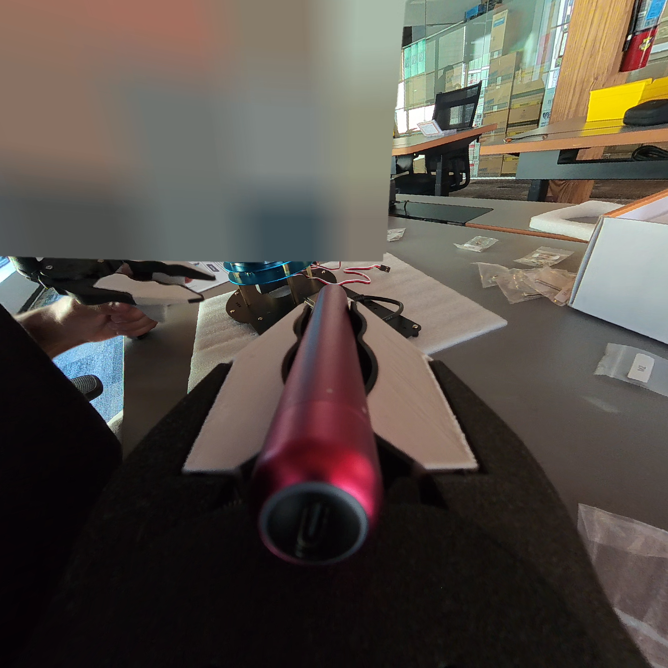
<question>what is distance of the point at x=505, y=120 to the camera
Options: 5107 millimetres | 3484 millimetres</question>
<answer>3484 millimetres</answer>
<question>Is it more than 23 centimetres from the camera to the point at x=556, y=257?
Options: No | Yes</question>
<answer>Yes</answer>
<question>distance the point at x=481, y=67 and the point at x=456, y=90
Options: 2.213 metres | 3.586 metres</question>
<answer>2.213 metres</answer>
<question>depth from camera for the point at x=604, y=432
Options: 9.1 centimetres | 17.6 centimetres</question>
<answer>17.6 centimetres</answer>
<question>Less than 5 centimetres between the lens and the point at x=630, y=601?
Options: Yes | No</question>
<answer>No</answer>
